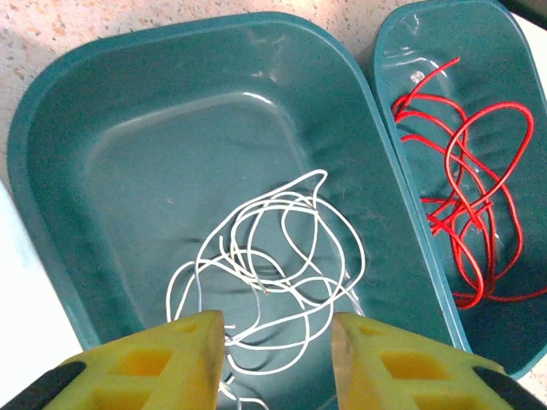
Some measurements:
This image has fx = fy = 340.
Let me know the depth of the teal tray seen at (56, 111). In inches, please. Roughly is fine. 5 inches
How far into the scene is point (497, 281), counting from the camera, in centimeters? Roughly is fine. 30 centimeters
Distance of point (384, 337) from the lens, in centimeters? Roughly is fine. 7 centimeters
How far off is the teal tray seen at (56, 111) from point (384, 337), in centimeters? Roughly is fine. 13 centimeters
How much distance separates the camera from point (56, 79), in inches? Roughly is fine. 5 inches
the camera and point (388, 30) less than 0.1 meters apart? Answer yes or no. No
